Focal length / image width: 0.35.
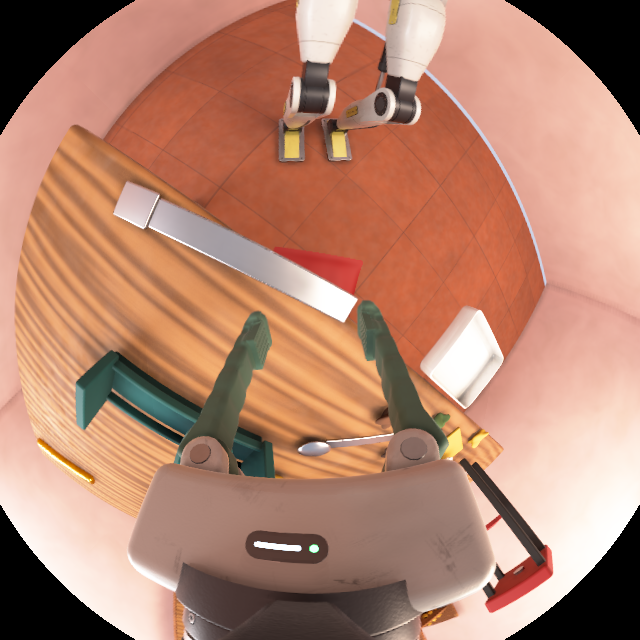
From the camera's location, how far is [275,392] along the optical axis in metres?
0.28

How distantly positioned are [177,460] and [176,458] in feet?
0.07

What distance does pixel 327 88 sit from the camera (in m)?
0.27

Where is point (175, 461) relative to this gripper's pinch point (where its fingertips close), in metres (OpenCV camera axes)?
(-0.172, 0.170, 0.017)

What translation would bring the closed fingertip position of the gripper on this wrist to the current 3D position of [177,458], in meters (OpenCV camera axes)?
(-0.165, 0.161, 0.015)

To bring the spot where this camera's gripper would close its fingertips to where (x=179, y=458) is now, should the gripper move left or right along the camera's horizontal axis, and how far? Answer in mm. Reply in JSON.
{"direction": "left", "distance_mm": 154}

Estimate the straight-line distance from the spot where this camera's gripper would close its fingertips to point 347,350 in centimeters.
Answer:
12.0

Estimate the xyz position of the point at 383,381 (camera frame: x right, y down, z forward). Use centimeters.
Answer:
(3.4, 3.3, 11.2)

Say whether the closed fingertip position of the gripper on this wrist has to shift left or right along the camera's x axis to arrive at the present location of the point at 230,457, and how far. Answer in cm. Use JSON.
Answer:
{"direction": "left", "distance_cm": 3.1}

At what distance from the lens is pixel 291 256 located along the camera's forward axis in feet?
2.94

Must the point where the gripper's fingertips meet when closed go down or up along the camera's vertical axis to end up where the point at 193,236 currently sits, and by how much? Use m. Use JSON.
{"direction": "up", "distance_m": 0.092}

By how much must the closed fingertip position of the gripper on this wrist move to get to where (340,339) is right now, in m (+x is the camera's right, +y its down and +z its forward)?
(0.031, 0.020, 0.100)

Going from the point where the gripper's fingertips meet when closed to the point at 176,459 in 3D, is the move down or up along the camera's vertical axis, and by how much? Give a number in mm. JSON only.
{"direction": "down", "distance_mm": 166}

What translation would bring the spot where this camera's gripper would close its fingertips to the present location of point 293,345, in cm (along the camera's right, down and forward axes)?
(-2.6, 2.7, 9.0)

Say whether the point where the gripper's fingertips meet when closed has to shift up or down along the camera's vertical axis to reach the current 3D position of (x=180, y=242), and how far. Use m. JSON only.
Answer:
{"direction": "up", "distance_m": 0.087}

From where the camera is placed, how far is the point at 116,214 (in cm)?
15.9

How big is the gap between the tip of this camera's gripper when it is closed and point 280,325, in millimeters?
88

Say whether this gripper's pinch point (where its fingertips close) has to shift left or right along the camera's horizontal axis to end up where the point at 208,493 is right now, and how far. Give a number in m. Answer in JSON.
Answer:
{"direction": "left", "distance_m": 0.025}
